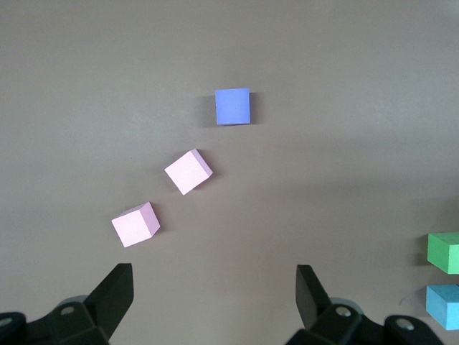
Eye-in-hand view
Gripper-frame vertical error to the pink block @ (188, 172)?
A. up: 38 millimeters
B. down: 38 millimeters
A
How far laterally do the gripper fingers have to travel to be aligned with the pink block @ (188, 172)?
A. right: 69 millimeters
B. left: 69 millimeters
B
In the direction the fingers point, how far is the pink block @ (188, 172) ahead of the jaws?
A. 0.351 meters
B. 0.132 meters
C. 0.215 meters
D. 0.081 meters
A
